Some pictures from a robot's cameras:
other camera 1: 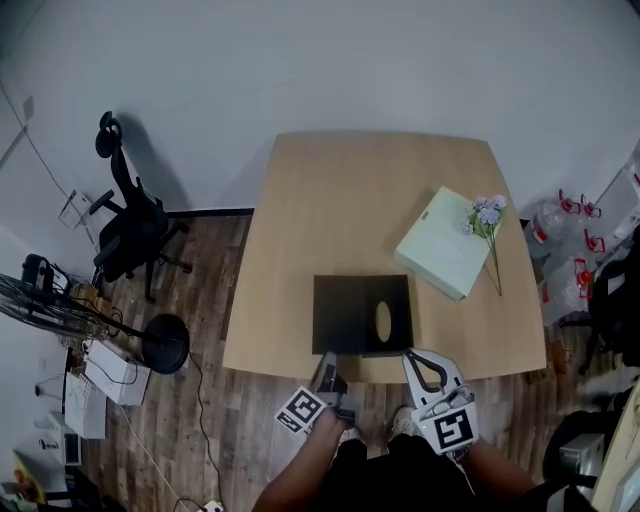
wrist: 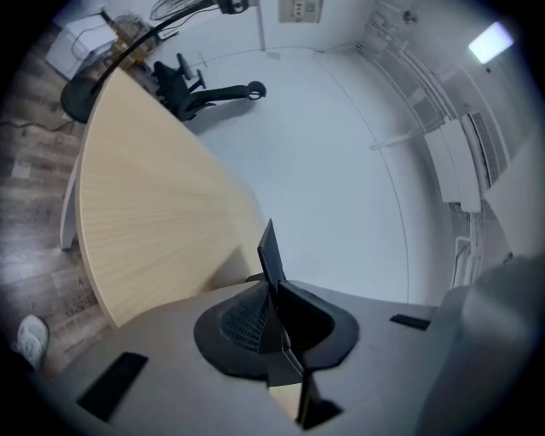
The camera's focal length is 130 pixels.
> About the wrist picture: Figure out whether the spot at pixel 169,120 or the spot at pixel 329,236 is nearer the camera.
spot at pixel 169,120
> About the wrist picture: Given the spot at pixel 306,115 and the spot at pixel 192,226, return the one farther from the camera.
spot at pixel 306,115
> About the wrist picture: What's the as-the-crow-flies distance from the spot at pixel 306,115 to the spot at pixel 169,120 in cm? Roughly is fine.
128
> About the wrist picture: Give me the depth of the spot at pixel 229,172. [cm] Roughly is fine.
49
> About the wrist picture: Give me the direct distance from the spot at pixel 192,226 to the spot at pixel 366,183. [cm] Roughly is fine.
134
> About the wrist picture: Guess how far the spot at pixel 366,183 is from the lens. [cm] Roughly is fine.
103
